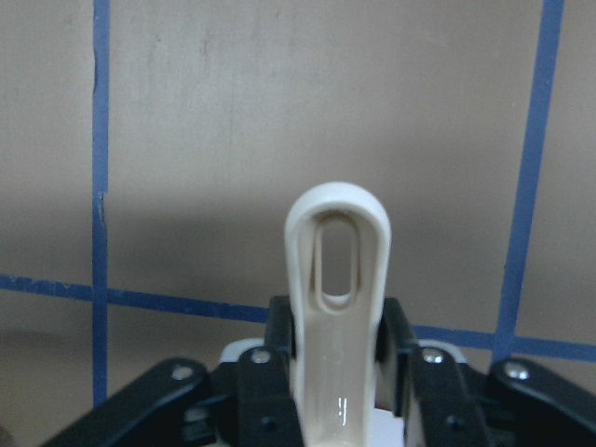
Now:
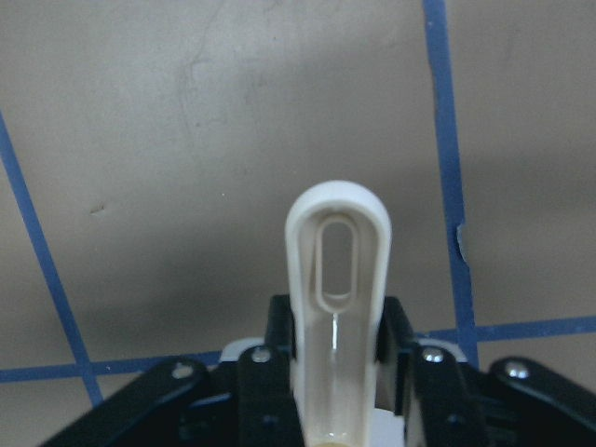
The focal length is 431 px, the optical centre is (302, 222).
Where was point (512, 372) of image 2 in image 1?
on the gripper
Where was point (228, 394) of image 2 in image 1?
on the gripper
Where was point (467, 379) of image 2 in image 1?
on the gripper
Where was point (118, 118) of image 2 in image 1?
out of view
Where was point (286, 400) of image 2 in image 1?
on the gripper
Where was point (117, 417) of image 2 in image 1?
on the gripper
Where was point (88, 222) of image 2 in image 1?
out of view
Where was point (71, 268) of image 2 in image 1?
out of view
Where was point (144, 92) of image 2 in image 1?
out of view
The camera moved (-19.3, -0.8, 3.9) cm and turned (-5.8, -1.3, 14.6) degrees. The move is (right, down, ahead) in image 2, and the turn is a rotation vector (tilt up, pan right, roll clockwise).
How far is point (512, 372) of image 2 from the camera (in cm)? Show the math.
Same point in image 1: it moves with the camera, so can't triangulate
Depth by eye ≈ 10.5 cm
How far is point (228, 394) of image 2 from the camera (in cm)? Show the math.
Same point in image 1: it moves with the camera, so can't triangulate
Depth by eye ≈ 10.7 cm
